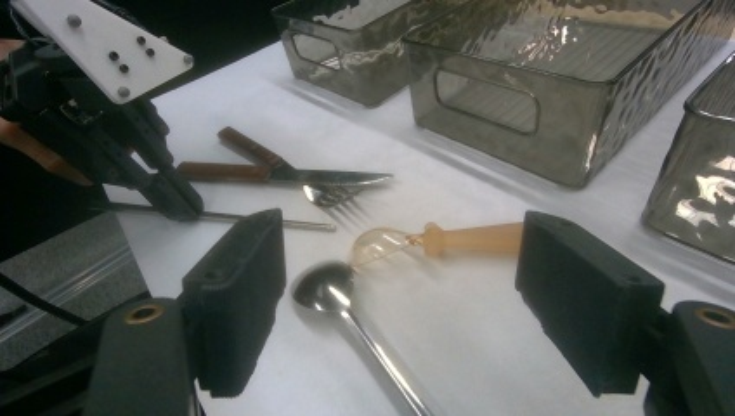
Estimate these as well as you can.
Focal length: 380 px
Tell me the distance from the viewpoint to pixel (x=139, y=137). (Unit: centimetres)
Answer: 26.9cm
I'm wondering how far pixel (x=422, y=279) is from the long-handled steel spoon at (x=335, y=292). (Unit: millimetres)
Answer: 51mm
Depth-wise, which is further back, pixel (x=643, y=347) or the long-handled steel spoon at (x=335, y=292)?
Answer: the long-handled steel spoon at (x=335, y=292)
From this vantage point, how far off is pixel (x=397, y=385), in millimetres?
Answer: 180mm
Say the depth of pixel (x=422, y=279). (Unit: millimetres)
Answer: 220mm
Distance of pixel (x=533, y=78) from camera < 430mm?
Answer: yep
